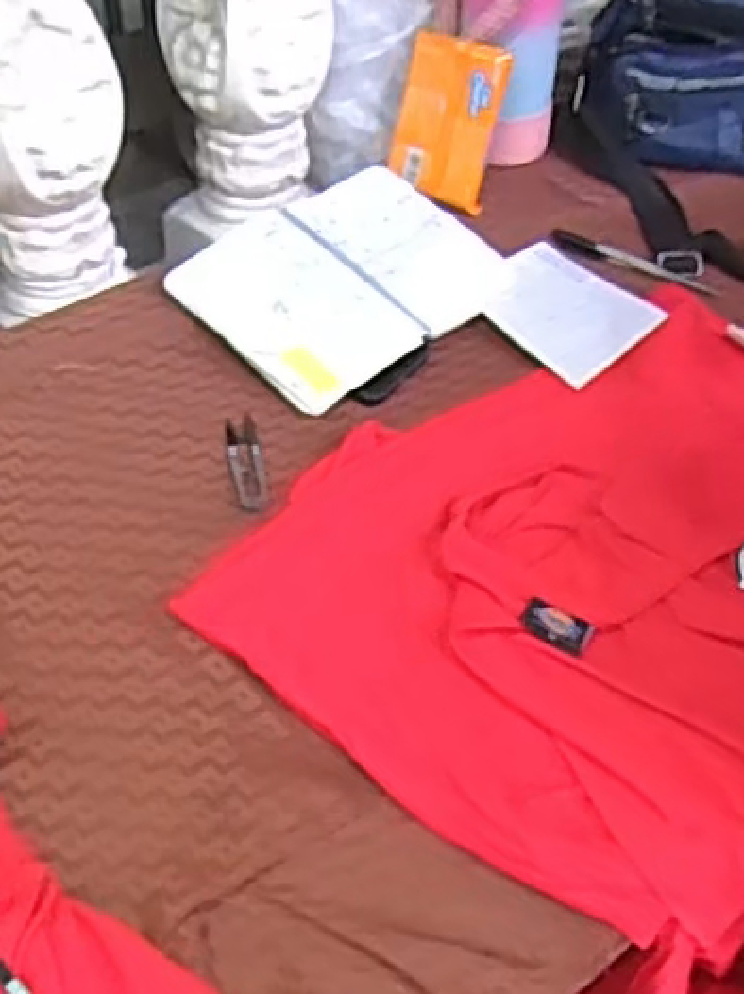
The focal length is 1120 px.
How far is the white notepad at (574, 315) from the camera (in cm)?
92.0
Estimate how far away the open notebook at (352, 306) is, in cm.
91.1
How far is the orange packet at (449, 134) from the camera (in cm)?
97.5
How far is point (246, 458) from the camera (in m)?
0.79
